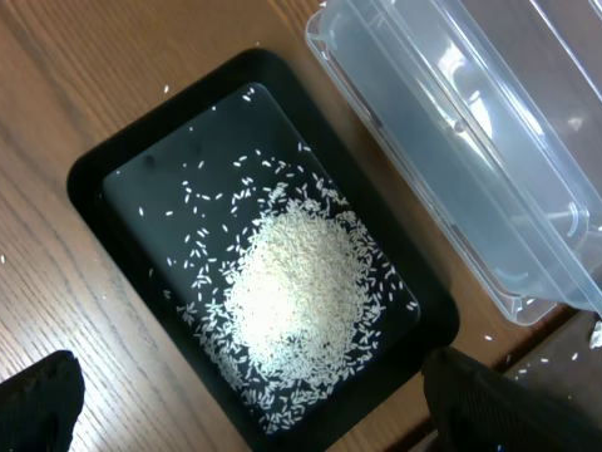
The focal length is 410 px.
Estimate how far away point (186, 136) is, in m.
0.328
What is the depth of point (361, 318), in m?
0.338
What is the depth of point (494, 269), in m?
0.344
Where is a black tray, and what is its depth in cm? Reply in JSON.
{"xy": [187, 132], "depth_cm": 32.9}
